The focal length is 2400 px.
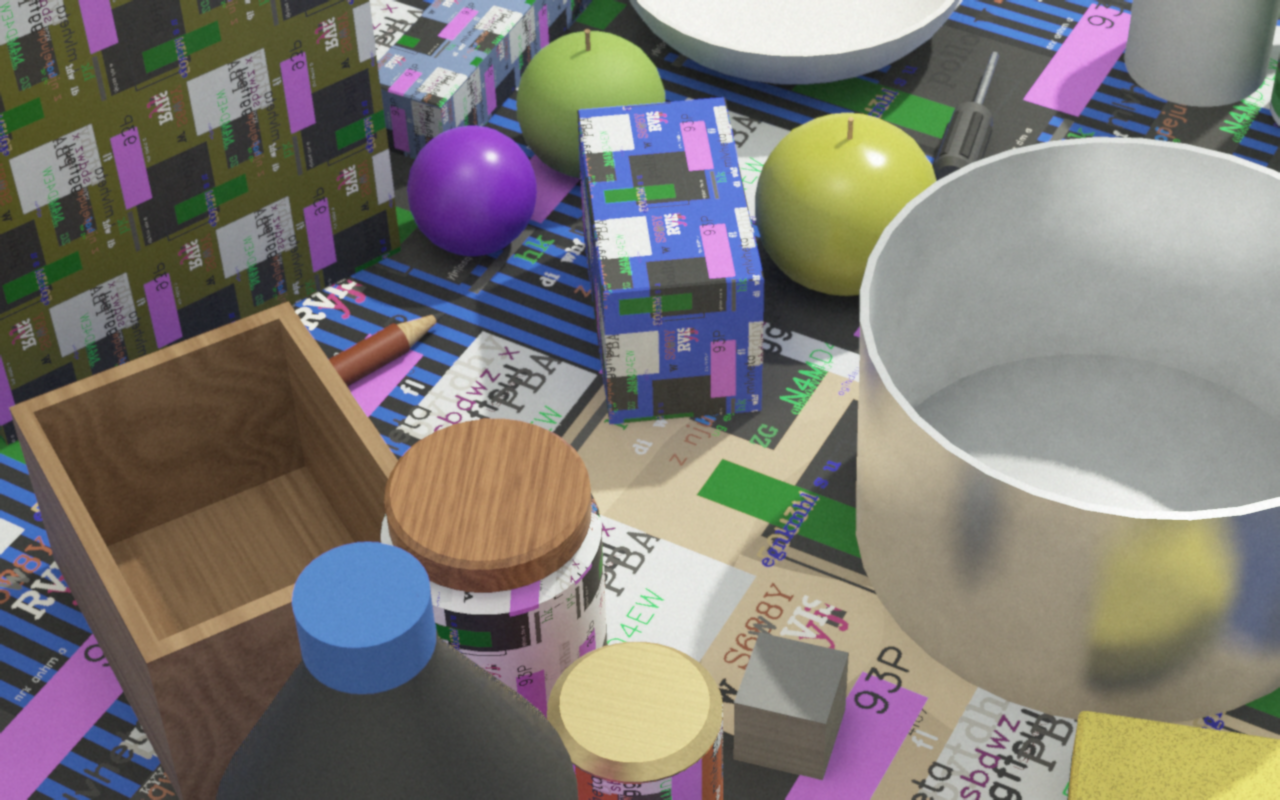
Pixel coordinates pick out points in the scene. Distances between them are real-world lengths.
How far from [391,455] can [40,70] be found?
198mm

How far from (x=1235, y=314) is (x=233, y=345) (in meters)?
0.397

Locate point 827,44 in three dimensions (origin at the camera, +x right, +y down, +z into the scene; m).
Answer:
(0.091, -0.172, 1.165)

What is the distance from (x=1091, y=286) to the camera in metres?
0.982

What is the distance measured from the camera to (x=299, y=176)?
100.6 centimetres

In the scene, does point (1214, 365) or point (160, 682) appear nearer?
point (160, 682)

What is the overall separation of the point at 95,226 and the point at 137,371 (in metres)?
0.086

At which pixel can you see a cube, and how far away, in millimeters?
(790,705), 844 millimeters

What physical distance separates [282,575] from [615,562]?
129mm

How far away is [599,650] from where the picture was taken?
2.412 feet

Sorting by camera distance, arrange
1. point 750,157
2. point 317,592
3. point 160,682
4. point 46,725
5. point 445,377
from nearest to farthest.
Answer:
point 317,592, point 160,682, point 46,725, point 445,377, point 750,157

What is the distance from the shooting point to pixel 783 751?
85.7cm

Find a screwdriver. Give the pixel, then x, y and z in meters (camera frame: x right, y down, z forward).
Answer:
(966,131), at (0.148, -0.122, 1.090)

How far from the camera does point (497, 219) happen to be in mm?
1034

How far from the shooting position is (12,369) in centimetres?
96.9

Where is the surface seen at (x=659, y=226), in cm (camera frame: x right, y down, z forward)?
(0.8, -7.0, 96.4)

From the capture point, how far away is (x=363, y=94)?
1002mm

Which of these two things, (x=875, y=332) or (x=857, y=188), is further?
(x=857, y=188)

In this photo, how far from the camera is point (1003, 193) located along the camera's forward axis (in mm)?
939
